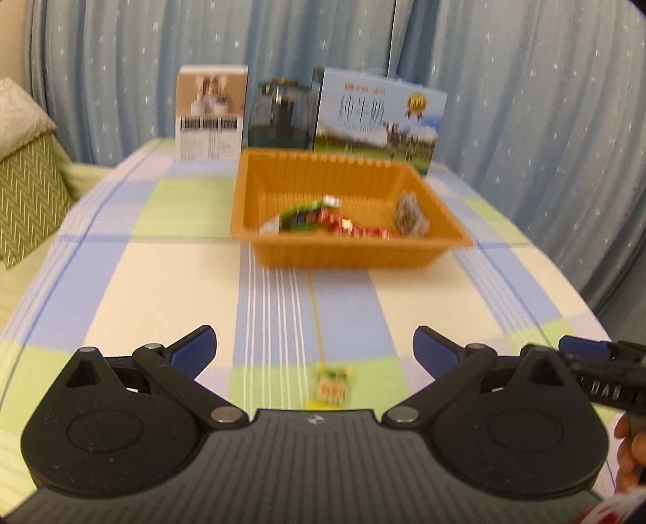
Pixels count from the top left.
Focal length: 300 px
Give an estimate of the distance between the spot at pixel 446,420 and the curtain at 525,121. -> In the real scene, the spot at pixel 446,420 and the curtain at 525,121 are separated by 38.3 inches, point to point.
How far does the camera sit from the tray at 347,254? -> The camera sees the tray at 347,254 at a depth of 12.6 inches.
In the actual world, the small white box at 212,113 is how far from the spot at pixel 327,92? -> The vector from the small white box at 212,113 to the spot at pixel 327,92 has a length of 8.6 inches.
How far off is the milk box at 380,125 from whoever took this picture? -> From the lens, the milk box at 380,125 is about 22.3 inches away.
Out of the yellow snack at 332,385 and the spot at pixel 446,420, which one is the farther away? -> Of the two, the yellow snack at 332,385 and the spot at pixel 446,420, the farther is the yellow snack at 332,385.
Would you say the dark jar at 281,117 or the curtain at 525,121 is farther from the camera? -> Of the dark jar at 281,117 and the curtain at 525,121, the camera is farther from the curtain.
